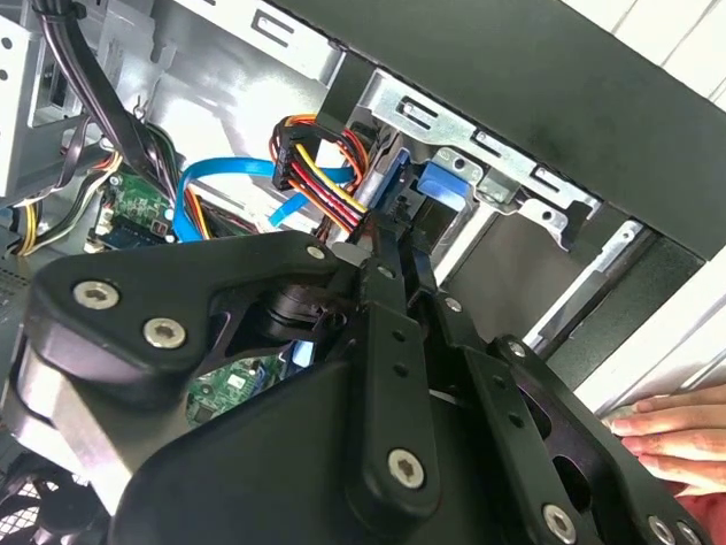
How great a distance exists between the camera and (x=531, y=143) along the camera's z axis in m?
0.133

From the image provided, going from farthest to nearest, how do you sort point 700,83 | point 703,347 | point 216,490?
point 703,347 > point 700,83 > point 216,490

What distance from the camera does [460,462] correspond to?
8.2 centimetres

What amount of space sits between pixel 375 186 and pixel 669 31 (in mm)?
239

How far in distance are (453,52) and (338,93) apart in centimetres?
3.4

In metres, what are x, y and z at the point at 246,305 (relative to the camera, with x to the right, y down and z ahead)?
(-0.025, 0.007, 0.099)

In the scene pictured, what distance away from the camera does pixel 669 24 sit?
272mm

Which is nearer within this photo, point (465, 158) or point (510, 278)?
point (465, 158)

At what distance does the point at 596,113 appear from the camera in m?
0.128

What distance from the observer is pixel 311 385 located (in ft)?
0.266

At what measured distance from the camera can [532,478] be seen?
0.075 m

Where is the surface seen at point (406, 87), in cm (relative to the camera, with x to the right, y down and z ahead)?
(1.3, -5.4, 13.2)

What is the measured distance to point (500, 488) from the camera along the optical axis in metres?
0.075

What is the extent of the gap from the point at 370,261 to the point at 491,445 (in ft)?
0.184

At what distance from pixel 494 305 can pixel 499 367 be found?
0.492 feet

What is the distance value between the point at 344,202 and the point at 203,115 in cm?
19.6

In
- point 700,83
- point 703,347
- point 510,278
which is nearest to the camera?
point 510,278

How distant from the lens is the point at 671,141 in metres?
0.130

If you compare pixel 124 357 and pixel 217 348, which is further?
pixel 217 348

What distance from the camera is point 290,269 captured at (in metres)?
0.103

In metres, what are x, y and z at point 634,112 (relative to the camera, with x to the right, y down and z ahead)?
(0.077, -0.045, 0.127)

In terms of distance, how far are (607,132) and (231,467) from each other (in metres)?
0.130
